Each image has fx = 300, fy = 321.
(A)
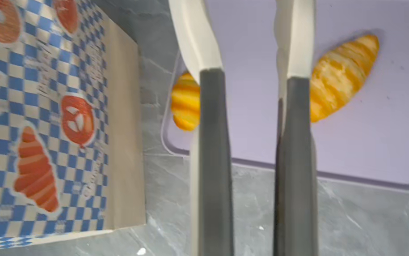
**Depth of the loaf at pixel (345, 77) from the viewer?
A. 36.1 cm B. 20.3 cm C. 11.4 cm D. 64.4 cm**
A.

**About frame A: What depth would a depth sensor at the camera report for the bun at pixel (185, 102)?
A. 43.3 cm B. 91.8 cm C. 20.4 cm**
A.

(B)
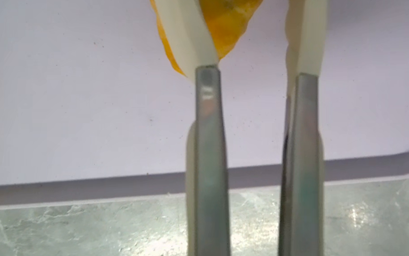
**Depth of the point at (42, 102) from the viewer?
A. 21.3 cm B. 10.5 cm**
A.

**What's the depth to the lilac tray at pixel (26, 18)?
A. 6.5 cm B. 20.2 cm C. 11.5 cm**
B.

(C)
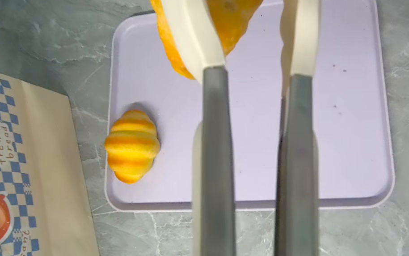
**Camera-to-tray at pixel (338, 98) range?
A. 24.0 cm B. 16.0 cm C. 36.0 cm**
C.

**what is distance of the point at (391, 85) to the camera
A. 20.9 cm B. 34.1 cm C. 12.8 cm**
B.

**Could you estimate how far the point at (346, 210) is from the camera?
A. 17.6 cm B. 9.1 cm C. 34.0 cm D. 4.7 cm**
C.

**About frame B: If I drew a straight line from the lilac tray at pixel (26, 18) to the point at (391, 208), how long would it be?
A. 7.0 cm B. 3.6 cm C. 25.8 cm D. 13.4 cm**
C.

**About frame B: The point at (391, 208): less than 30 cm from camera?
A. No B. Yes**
B.

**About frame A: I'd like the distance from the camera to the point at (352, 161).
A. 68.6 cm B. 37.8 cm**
B.

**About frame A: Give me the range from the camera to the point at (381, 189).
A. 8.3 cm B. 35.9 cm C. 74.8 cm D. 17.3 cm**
B.

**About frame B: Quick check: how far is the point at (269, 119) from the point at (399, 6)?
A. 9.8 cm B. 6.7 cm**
A.

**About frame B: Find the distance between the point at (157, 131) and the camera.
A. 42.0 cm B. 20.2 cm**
B.

